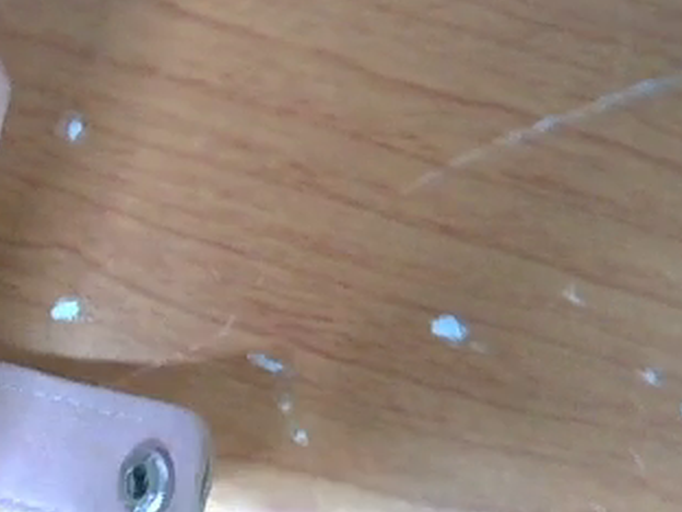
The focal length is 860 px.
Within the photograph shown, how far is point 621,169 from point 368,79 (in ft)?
0.126

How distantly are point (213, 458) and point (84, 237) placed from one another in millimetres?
39

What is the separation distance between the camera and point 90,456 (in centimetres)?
11.9

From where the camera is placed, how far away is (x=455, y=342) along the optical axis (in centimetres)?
12.9

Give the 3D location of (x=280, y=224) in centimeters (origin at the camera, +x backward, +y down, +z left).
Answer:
(-12.7, -0.5, 0.9)

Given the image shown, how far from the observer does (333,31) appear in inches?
4.92

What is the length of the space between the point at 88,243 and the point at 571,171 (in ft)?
0.235

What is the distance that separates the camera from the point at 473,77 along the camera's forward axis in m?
0.126

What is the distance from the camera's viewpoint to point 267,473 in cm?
13.0

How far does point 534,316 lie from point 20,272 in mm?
77

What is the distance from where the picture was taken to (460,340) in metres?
0.129

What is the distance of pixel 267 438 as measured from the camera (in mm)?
130

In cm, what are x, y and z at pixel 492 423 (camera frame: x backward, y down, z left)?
(-13.1, 2.5, -2.2)

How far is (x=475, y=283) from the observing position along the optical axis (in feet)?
0.422

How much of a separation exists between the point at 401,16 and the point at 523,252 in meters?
0.038

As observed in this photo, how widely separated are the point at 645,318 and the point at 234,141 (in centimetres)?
6.5

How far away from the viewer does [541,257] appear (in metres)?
0.129

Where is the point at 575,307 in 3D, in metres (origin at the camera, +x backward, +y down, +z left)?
(-0.129, 0.008, -0.034)
